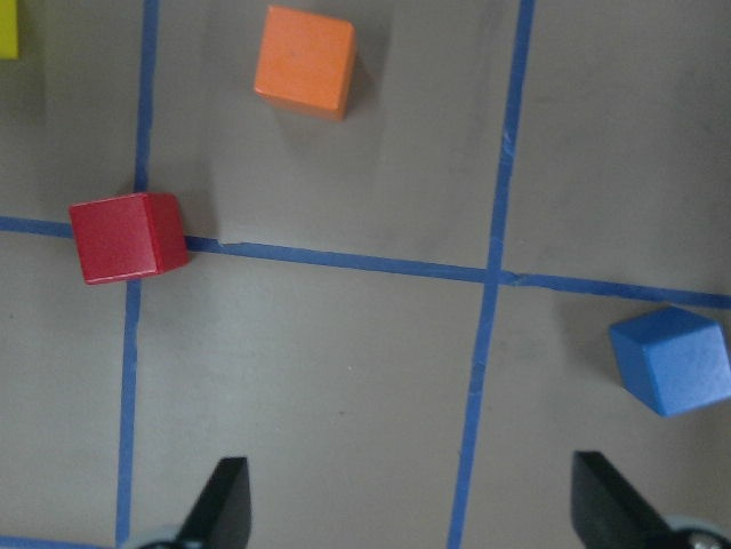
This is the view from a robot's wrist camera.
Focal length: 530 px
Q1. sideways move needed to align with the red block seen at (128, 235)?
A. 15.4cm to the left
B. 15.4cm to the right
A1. A. 15.4cm to the left

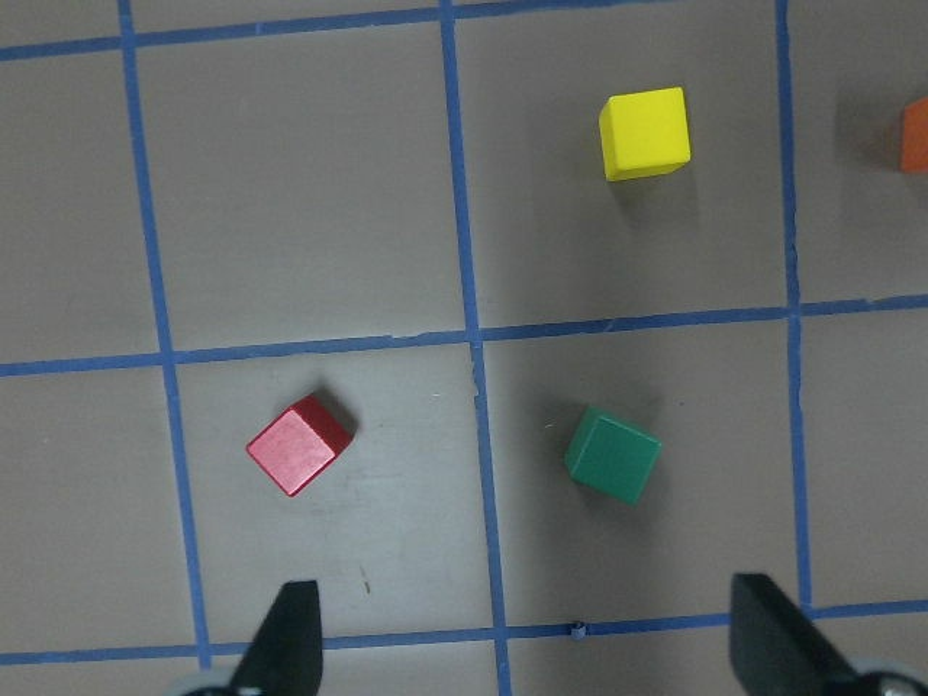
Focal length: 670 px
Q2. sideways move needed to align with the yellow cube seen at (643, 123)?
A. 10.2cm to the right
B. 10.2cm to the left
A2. A. 10.2cm to the right

